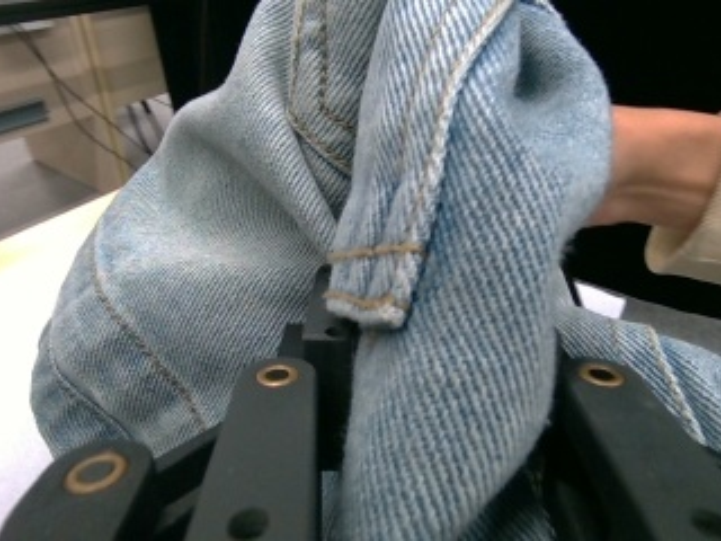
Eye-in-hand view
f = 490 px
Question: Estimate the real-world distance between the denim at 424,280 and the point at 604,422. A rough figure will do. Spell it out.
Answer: Three centimetres.

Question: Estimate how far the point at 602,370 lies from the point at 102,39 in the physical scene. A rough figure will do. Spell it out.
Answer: One hundred seventy-two centimetres.

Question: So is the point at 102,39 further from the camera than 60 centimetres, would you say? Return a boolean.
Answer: True

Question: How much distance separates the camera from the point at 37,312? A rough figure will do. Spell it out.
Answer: Forty-two centimetres.

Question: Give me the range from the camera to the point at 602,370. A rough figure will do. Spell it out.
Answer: Eight centimetres.

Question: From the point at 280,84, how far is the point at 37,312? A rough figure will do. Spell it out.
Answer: Forty-two centimetres.

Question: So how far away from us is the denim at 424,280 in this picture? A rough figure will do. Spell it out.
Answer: Seven centimetres.

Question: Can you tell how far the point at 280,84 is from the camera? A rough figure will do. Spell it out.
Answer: Ten centimetres.

